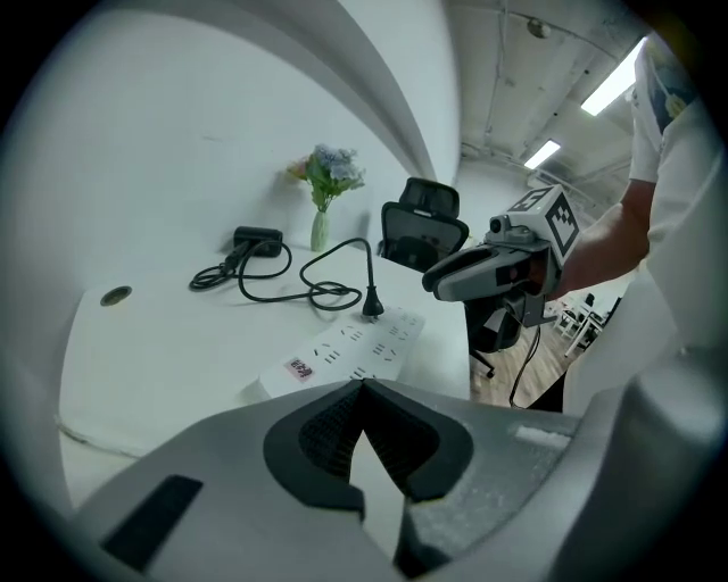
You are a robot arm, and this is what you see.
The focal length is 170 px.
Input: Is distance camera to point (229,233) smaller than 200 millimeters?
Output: nope
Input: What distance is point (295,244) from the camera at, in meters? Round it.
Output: 0.58 meters
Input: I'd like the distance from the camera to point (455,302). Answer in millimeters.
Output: 432 millimeters
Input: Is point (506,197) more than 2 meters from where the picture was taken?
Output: yep
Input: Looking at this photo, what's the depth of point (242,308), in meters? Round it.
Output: 0.23 meters
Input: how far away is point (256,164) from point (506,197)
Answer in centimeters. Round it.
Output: 571 centimeters
